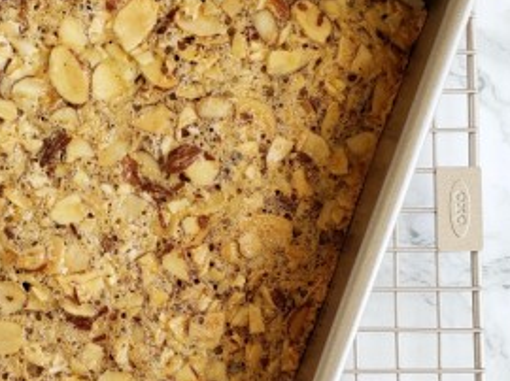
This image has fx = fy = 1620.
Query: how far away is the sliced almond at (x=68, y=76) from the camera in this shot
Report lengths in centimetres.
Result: Approximately 46.5 cm
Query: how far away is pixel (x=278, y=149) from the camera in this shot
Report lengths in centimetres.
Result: Approximately 46.3 cm
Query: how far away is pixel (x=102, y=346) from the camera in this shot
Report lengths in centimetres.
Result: Approximately 46.2 cm
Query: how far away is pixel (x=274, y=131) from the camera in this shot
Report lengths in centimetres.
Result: Approximately 46.4 cm
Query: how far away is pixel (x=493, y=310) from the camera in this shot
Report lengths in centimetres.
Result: Approximately 57.5 cm
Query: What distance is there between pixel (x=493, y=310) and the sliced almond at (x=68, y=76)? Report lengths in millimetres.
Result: Approximately 192 mm
